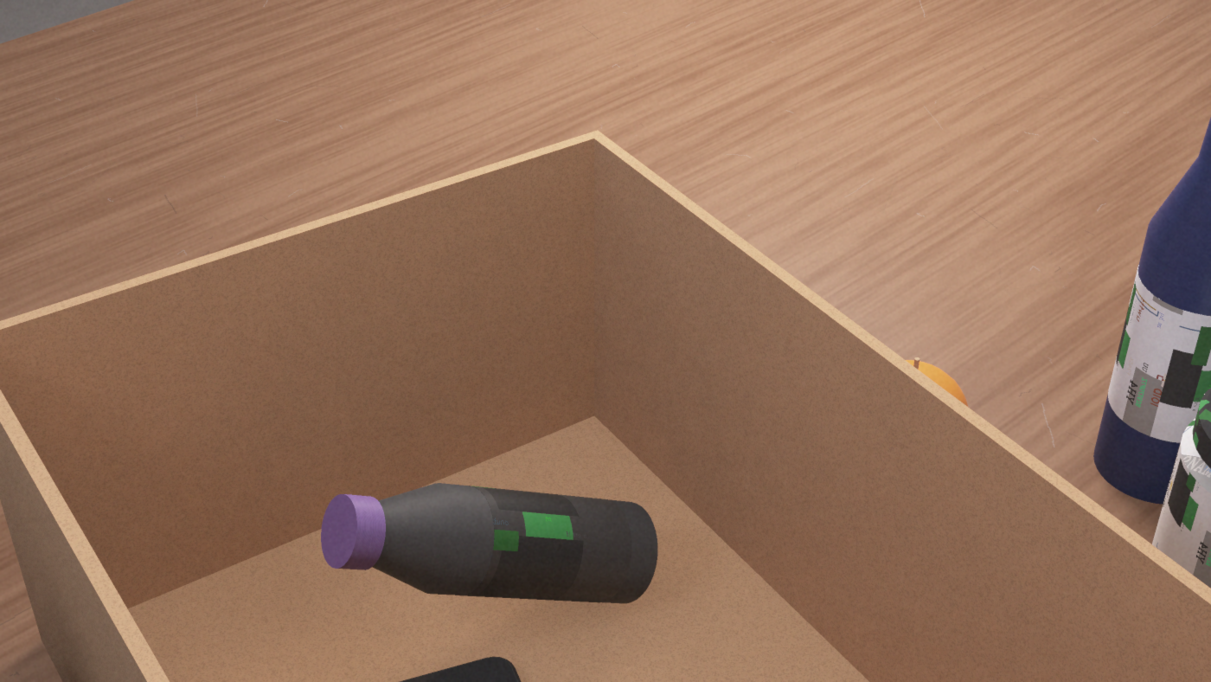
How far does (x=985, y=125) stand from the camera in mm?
1114

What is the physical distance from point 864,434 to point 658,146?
480 millimetres

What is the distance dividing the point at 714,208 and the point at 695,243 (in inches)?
12.70

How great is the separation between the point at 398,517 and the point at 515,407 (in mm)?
170

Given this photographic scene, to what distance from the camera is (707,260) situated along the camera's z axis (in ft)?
2.311

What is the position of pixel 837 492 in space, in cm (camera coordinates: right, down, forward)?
(9.8, 6.4, 67.7)

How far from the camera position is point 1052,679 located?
59.5 centimetres

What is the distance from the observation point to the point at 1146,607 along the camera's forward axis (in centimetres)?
53.9

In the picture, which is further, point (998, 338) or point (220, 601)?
point (998, 338)

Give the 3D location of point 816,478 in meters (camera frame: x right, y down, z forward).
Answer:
(0.090, 0.058, 0.687)

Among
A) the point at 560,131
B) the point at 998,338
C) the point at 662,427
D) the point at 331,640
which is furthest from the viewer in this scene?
the point at 560,131

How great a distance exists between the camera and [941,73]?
3.861ft

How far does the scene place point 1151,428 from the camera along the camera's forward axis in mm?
780

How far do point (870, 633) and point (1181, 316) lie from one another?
20.9 centimetres

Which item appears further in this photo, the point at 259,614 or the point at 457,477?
the point at 457,477

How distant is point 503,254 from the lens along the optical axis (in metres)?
0.759

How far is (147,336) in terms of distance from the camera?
26.38 inches
